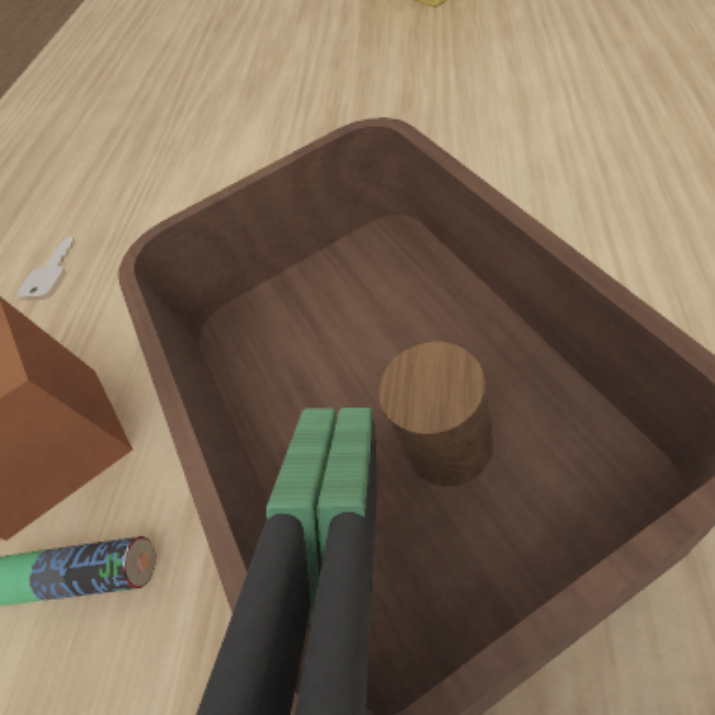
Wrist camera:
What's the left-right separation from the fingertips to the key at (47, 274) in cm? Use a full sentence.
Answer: I need to move sideways to line up with the key at (47, 274), and the move is 15 cm left.
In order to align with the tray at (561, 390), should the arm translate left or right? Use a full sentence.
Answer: In the photo, the tray at (561, 390) is found to the right of the gripper.
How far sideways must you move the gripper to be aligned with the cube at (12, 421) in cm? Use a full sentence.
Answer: The horizontal offset in the image from the tool tip to the cube at (12, 421) is 10 cm left.
